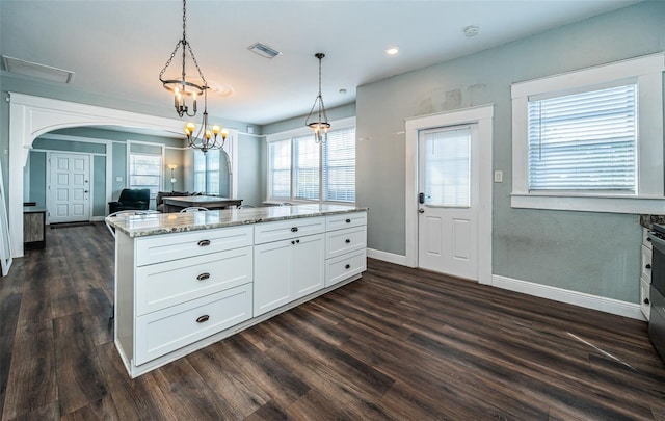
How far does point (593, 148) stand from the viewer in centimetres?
270

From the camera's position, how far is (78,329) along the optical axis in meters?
2.23

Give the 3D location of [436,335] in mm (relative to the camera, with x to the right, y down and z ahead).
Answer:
(811, 968, 2199)

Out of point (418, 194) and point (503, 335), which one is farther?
point (418, 194)

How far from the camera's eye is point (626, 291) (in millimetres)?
2557

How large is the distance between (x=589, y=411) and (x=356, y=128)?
4.09 metres

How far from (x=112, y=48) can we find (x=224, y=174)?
16.3ft

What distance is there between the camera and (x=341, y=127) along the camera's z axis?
5465 mm

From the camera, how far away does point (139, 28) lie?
2.99 meters

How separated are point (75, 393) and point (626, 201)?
427 cm

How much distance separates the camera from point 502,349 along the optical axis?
2.00m

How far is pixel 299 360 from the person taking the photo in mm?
1865

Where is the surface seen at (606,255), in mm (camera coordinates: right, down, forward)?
(2559, 418, 2648)

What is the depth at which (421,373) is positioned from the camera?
1732 millimetres

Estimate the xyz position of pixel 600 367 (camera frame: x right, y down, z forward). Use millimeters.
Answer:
(1696, 995, 1796)

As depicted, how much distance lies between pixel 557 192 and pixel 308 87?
3735 mm

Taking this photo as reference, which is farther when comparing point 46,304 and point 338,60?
point 338,60

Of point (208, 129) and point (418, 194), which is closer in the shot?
point (418, 194)

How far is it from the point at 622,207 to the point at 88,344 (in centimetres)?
449

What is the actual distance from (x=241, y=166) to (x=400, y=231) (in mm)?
4588

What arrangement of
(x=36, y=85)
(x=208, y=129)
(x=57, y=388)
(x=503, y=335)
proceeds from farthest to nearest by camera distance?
(x=208, y=129), (x=36, y=85), (x=503, y=335), (x=57, y=388)

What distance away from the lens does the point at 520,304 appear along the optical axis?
2.81 m

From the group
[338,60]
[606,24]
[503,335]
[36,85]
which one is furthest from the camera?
[36,85]
